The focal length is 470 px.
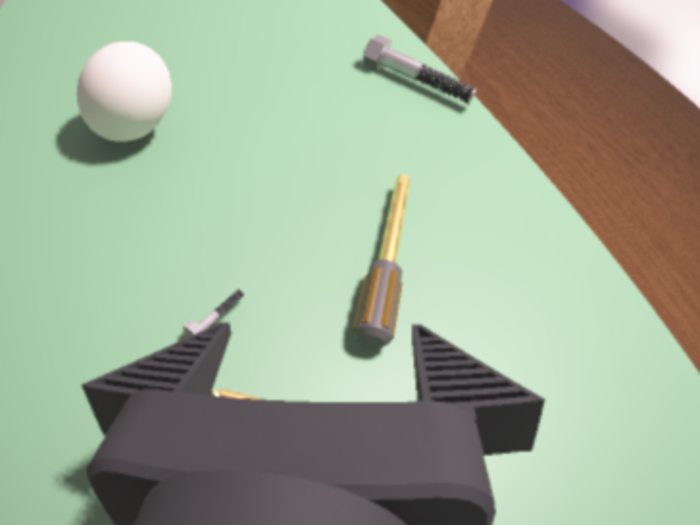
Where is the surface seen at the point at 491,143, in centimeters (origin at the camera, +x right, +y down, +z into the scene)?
(12.7, -10.6, 39.9)

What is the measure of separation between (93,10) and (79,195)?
29.2 centimetres

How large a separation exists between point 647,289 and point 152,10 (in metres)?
1.815

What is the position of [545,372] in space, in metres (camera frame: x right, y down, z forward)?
(0.111, 0.067, 0.253)

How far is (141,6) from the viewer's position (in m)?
0.428

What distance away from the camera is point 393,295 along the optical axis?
24.2 cm

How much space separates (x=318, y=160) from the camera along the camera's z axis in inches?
12.90

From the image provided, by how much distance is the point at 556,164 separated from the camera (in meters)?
1.982

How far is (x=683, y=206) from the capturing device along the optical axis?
6.761 ft

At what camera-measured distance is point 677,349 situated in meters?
0.284

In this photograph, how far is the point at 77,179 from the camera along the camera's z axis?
0.263 metres

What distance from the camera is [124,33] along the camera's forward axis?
0.385 meters

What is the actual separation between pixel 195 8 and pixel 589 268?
47.3 centimetres

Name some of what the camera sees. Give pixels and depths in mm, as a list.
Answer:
- screwdriver (383, 279): 247 mm
- ball (124, 91): 248 mm
- bolt (214, 314): 224 mm

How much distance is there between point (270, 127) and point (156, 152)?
89 millimetres
